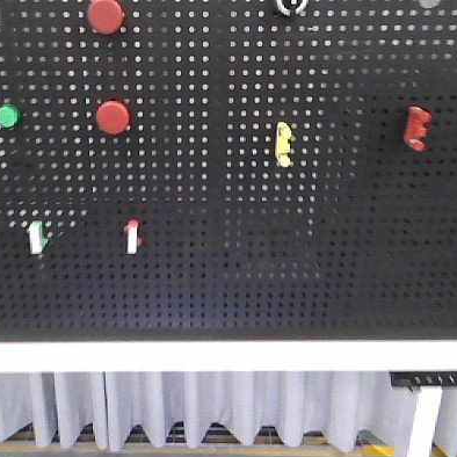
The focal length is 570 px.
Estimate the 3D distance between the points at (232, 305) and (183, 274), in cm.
8.7
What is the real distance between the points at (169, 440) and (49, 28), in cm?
143.0
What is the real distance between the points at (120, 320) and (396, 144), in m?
0.448
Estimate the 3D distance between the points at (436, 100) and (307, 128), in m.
0.162
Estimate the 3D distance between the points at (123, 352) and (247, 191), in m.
0.294
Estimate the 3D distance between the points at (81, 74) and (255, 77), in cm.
20.9
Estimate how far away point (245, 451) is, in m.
1.833
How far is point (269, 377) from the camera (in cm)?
179.3
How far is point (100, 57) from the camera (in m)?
0.675
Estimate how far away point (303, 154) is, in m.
0.729
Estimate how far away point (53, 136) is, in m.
0.713
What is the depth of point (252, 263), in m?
0.791
